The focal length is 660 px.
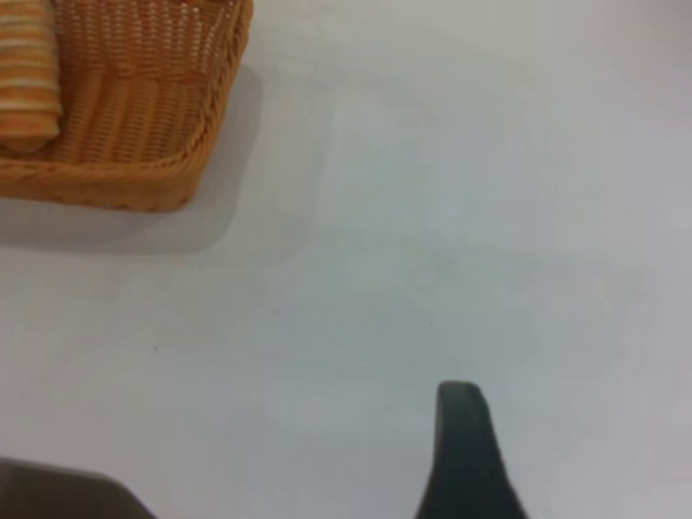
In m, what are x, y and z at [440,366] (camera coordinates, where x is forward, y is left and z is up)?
(0.451, -0.068, -0.069)

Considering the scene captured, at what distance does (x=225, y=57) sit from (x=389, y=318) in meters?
0.215

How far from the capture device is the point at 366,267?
0.483 m

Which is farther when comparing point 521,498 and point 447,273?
point 447,273

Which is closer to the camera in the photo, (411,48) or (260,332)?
(260,332)

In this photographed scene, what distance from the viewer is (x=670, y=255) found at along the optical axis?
1.671ft

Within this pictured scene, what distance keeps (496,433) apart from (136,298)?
25.9 centimetres

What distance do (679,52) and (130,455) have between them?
0.588 metres

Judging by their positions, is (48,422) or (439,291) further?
(439,291)

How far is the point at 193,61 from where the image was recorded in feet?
1.773

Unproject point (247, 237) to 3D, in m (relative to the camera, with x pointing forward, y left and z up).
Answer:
(0.488, 0.069, 0.021)

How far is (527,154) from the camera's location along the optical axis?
547 millimetres

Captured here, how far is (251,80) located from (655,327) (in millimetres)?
374

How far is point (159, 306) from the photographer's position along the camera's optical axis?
0.455 m

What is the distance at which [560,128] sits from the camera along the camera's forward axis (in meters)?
0.564

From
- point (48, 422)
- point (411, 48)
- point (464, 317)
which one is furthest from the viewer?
point (411, 48)

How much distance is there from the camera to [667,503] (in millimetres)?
418

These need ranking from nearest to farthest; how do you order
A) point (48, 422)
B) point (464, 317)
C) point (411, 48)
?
point (48, 422) < point (464, 317) < point (411, 48)

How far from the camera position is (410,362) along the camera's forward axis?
0.450 m

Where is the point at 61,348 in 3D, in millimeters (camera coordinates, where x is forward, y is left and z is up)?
(436, 183, -55)

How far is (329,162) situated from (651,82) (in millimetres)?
309

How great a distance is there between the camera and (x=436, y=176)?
52.9 centimetres

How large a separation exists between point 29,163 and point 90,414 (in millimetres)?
159
